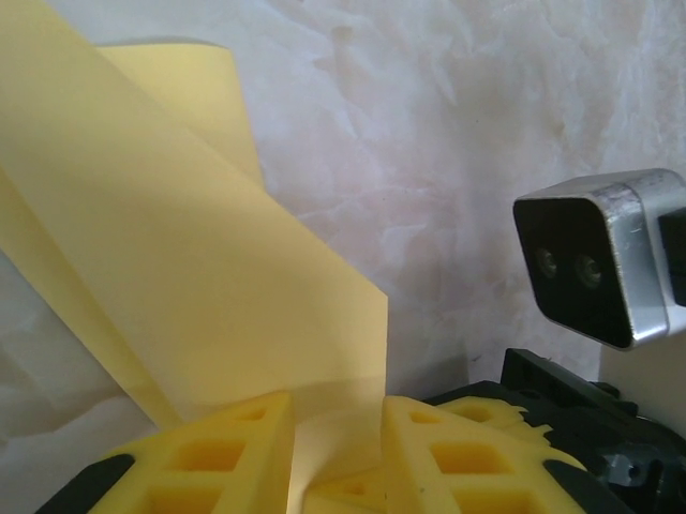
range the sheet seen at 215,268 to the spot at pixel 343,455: 2.1 inches
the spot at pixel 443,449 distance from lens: 2.8 inches
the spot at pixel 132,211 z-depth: 3.2 inches
